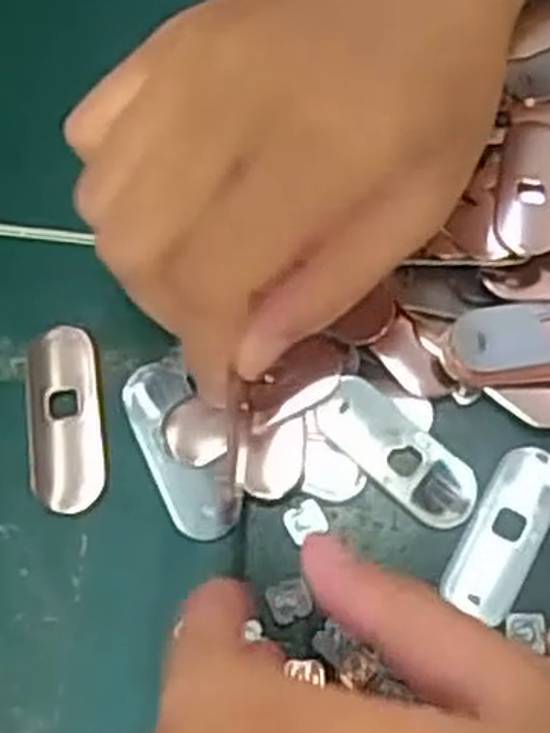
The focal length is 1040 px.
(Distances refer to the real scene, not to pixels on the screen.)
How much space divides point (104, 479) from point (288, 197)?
103 mm

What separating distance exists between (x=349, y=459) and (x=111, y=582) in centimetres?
6.8

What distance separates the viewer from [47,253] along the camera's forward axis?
30.7 cm

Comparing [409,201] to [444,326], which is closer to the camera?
[409,201]

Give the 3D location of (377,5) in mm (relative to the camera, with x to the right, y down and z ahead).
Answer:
(24, -85, 238)

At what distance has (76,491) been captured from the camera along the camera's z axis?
28.0cm

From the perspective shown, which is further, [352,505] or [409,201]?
[352,505]

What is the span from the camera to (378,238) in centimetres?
24.0

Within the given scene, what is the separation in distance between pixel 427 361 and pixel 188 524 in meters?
0.077

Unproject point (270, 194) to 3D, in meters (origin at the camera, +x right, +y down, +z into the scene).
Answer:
(-0.001, -0.036, 0.216)

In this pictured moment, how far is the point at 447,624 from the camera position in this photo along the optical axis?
0.214m

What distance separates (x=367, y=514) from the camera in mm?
274

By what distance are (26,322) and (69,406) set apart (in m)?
0.029

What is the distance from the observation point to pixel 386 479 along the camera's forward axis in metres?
0.276

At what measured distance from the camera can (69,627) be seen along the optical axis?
0.274 metres

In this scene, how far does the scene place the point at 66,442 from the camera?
0.935 feet

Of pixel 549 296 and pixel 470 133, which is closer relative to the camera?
pixel 470 133

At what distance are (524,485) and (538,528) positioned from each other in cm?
1.1

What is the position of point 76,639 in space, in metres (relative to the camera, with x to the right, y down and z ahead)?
(-0.049, 0.067, 0.272)

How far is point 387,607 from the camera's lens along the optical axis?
0.720ft

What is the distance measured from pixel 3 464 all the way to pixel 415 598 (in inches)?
4.84
